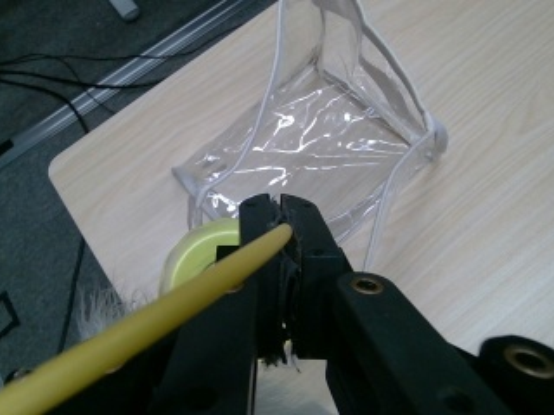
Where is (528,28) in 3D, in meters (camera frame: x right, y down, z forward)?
(0.325, -0.233, 0.518)

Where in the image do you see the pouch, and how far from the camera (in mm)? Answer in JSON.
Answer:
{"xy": [317, 144], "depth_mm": 482}

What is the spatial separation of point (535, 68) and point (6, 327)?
1.36m

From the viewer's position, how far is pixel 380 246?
442mm

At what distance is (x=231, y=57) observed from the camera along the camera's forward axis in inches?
20.79

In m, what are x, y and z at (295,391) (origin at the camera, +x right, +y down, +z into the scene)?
(0.019, 0.196, 0.401)

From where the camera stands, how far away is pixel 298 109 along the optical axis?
494 mm

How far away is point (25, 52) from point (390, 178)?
59.34 inches

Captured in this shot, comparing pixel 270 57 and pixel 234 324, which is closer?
pixel 234 324

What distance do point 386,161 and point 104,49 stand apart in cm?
126.6

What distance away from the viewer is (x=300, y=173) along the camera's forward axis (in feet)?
1.55

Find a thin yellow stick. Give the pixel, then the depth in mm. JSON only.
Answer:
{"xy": [161, 325], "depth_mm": 58}

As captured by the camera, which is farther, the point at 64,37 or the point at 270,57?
the point at 64,37

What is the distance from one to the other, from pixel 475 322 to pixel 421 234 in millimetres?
106

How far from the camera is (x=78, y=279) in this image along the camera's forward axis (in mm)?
1075

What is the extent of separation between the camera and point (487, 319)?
1.363ft

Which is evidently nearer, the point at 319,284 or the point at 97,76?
the point at 319,284

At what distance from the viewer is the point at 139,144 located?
49.5 cm

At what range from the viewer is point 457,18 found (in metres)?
0.53

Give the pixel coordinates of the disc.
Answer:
(199, 255)
